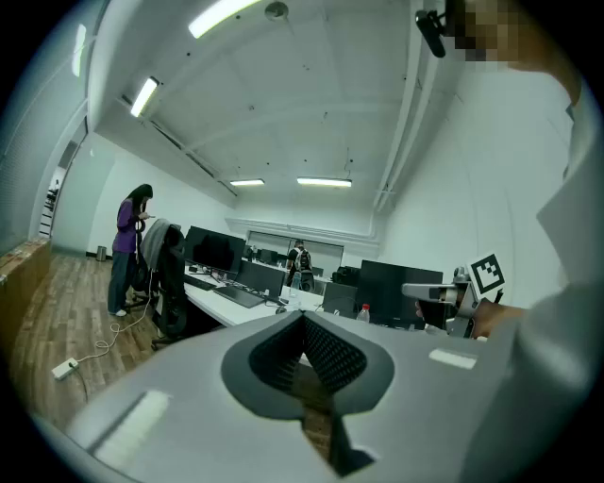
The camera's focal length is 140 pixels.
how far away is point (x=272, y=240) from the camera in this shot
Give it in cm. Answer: 492.7 centimeters.
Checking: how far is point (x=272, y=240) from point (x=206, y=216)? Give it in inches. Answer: That's roughly 93.6 inches.
